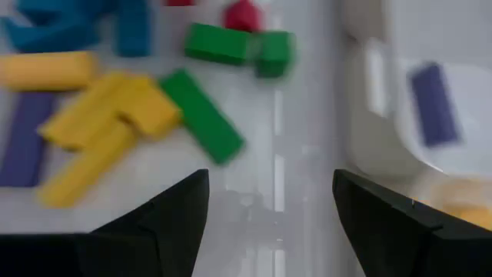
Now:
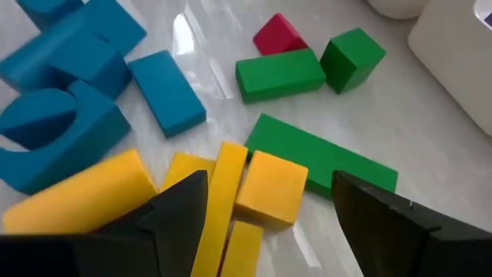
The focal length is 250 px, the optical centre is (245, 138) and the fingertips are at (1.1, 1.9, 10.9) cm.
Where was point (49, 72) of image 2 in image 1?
out of view
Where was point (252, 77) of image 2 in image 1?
[194, 38]
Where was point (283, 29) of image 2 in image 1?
[239, 11]
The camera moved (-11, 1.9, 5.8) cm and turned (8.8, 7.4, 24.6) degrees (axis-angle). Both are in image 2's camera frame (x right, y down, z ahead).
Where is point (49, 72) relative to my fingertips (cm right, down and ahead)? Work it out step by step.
Same point in image 1: out of view, so can't triangulate
Depth by eye ≈ 15.1 cm
Right of the camera ≈ -12.0 cm
Down from the camera ≈ -4.0 cm
Offset = (right, down, depth) − fingertips = (-12.0, -4.0, 15.1) − (1.1, 1.9, 10.9) = (-13.1, -5.9, 4.2) cm
Would the fingertips close on that exact spot? no
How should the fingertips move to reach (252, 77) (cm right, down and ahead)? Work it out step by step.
Same point in image 1: (194, 38)
Lens distortion: small
Corrected for the turn = (194, 38) rotated by (-8.8, -7.4, -24.6) degrees = (133, 112)
Shift in x = 133 − 252 = -119 px
Pixels from centre = 133 − 245 = -112 px
Depth = (focal length × move right − pixels from centre × move ahead) ÷ shift = (250 × (-11) − (-112) × 5.8) ÷ (-119) = (-2750 − (-649.6)) ÷ (-119) = -2100.4 ÷ (-119) = 17.7 cm
Right of the camera = (x − centre x) × depth ÷ focal length = (252 − 245) × 17.7 ÷ 250 = 0.5 cm
Down from the camera = (y − centre y) × depth ÷ focal length = (77 − 138) × 17.7 ÷ 250 = -4.3 cm
Offset = (right, down, depth) − fingertips = (0.5, -4.3, 17.7) − (1.1, 1.9, 10.9) = (-0.6, -6.2, 6.8) cm
Would the fingertips close on that exact spot? no
